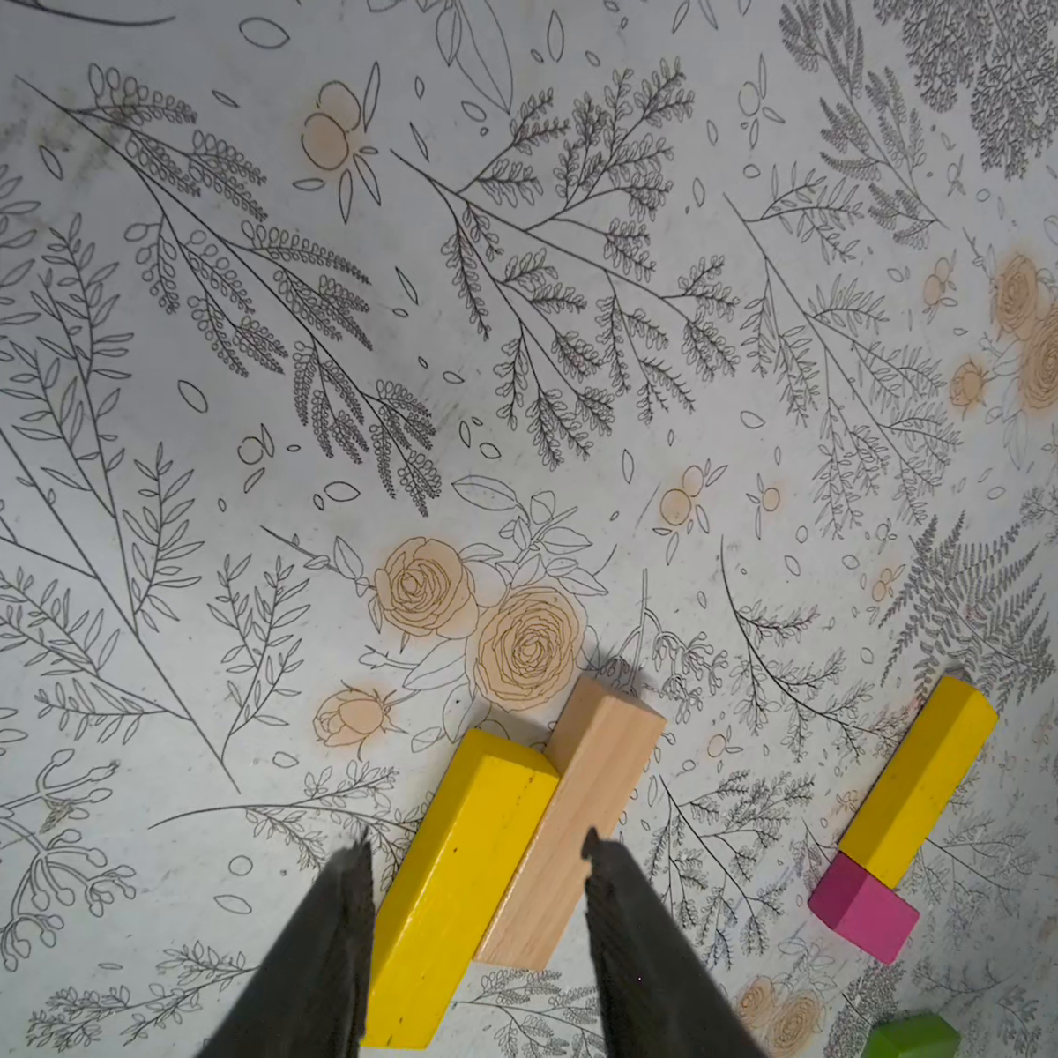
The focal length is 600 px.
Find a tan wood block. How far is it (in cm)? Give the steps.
Location: (584, 805)
Edges: (494, 965), (626, 694)
Size in the image = √((626 - 494)² + (965 - 694)²) = 301 px
Actual size ≈ 9.3 cm
Distance from the camera = focal length · actual size / size in the image = 600 · 9.3 / 301 = 18.5 cm
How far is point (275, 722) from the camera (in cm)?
16.0
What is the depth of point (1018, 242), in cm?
23.3
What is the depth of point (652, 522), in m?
0.194
